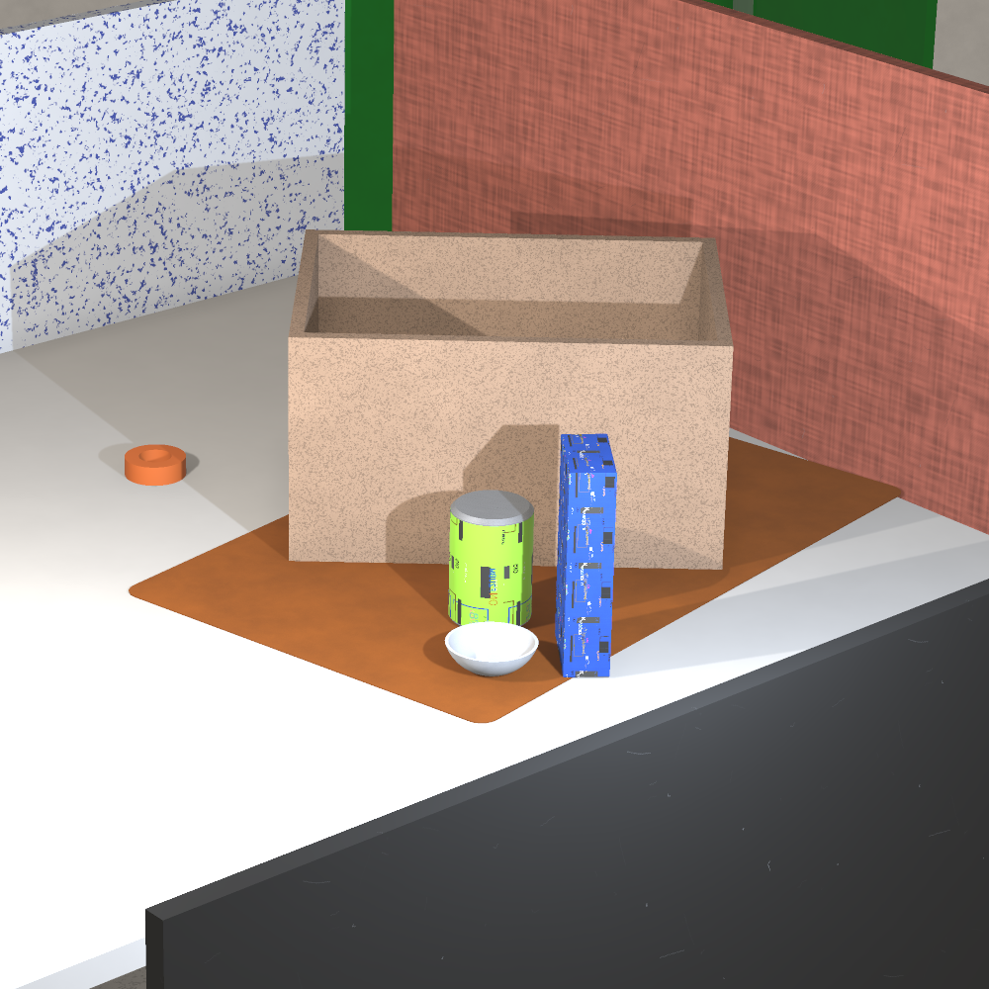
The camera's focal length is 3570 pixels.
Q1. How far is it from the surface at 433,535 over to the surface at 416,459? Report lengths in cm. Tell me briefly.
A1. roughly 8 cm

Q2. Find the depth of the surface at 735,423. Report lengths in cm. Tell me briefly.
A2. 376 cm.

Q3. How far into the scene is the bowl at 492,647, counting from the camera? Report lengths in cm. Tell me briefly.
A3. Roughly 312 cm.

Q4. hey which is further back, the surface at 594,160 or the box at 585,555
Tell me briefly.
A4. Looks like the surface at 594,160.

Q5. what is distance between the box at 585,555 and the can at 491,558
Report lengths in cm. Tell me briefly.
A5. approx 12 cm

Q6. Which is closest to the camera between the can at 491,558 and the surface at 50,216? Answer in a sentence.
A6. It looks like the can at 491,558 is nearer.

